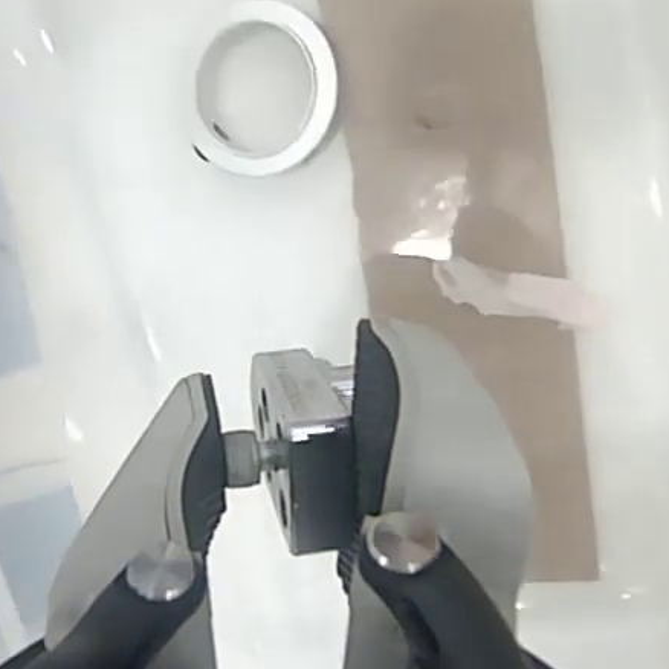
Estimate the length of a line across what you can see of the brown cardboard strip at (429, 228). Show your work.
True size ~ 5.5 cm
Edge pixels: (360, 238), (557, 210)
Size in pixels = sqrt((557 - 360)**2 + (238 - 210)**2) = 199 px
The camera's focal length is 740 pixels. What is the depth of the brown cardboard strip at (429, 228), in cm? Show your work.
Depth = focal length * true size / size in pixels = 740 * 5.5 / 199 = 20.5 cm
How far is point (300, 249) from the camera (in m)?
0.231
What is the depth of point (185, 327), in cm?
24.8
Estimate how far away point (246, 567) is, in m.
0.265
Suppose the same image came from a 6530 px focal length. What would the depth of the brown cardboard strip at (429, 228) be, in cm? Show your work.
Depth = focal length * true size / size in pixels = 6530 * 5.5 / 199 = 180.5 cm
